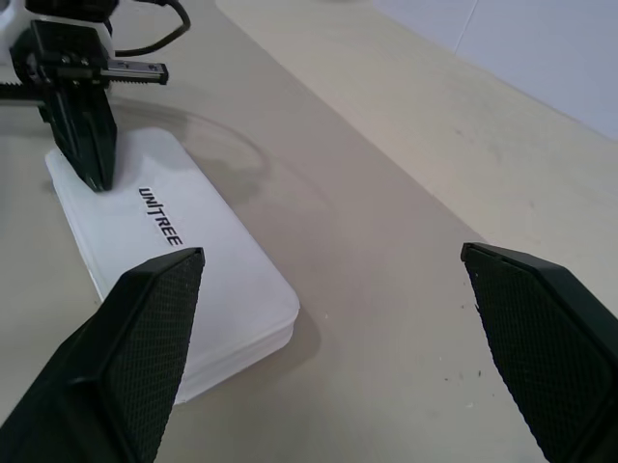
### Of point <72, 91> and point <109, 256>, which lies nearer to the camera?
point <109, 256>

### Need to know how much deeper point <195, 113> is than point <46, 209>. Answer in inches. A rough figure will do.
4 inches

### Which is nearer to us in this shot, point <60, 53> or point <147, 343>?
point <147, 343>

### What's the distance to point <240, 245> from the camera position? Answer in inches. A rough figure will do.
9 inches

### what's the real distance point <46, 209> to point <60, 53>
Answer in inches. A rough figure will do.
4 inches

